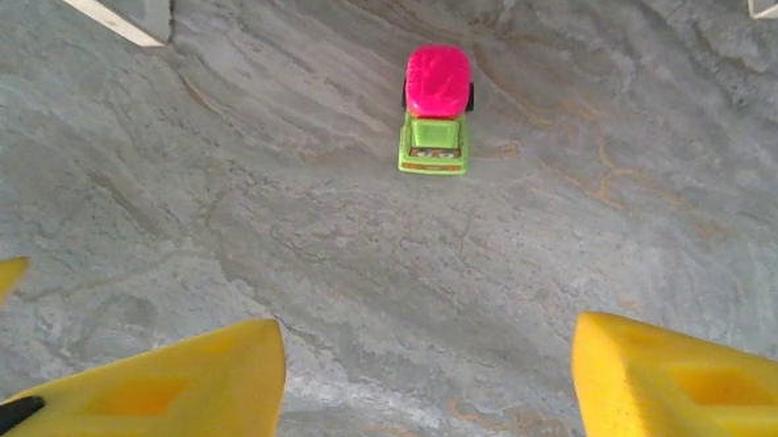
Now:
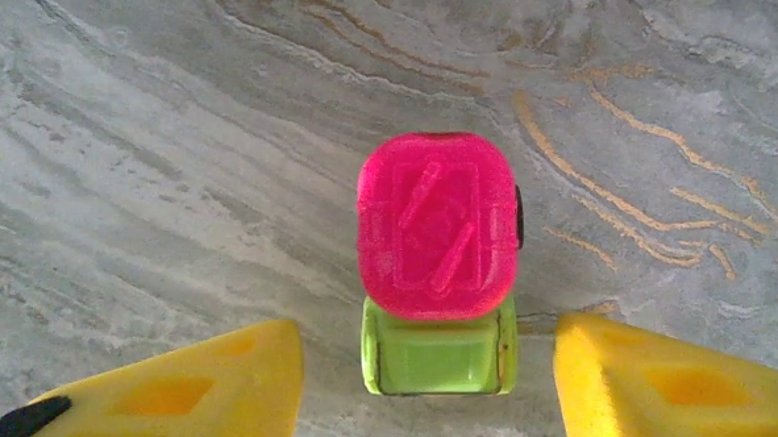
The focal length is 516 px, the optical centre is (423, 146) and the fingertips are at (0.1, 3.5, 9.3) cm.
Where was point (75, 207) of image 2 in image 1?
[262, 83]
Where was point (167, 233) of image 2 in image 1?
[306, 98]
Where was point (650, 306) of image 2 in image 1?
[532, 146]
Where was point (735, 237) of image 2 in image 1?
[573, 117]
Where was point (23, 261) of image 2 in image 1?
[234, 107]
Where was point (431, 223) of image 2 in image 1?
[435, 76]
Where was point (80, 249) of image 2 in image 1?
[262, 103]
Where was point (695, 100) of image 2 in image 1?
[558, 54]
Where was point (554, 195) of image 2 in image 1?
[491, 92]
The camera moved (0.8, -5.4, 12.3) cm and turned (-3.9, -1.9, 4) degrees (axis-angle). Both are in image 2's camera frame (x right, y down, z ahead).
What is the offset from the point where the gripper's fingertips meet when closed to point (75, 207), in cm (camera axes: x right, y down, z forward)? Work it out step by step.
Match in image 1: (262, 83)
Lens distortion: small
Without the rotation = (262, 83) rotated by (3.9, 1.9, -4) degrees = (274, 59)
Parallax in x = 274 − 75 = 199 px
Pixels from centre = 274 − 423 = -149 px
Depth = (focal length × move right − pixels from centre × move ahead) ÷ parallax = (516 × 0.8 − (-149) × 12.3) ÷ 199 = (412.8 − (-1832.7)) ÷ 199 = 2245.5 ÷ 199 = 11.3 cm
Right of the camera = (x − centre x) × depth ÷ focal length = (75 − 423) × 11.3 ÷ 516 = -7.6 cm
Down from the camera = (y − centre y) × depth ÷ focal length = (207 − 146) × 11.3 ÷ 516 = 1.3 cm
From the fingertips = (right, down, depth) − fingertips = (-7.6, 1.3, 11.3) − (0.1, 3.5, 9.3) = (-7.7, -2.2, 2.0) cm
Between the fingers? no
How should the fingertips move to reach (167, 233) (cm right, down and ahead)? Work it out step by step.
Match in image 1: (306, 98)
Lens distortion: small
Without the rotation = (306, 98) rotated by (3.9, 1.9, -4) degrees = (319, 71)
Parallax in y = 71 − 233 = -162 px
Pixels from centre = 71 − 146 = -75 px
Depth = (focal length × move down − pixels from centre × move ahead) ÷ parallax = (516 × (-5.4) − (-75) × 12.3) ÷ (-162) = (-2786.4 − (-922.5)) ÷ (-162) = -1863.9 ÷ (-162) = 11.5 cm
Right of the camera = (x − centre x) × depth ÷ focal length = (167 − 423) × 11.5 ÷ 516 = -5.7 cm
Down from the camera = (y − centre y) × depth ÷ focal length = (233 − 146) × 11.5 ÷ 516 = 1.9 cm
From the fingertips = (right, down, depth) − fingertips = (-5.7, 1.9, 11.5) − (0.1, 3.5, 9.3) = (-5.8, -1.6, 2.2) cm
Between the fingers? no
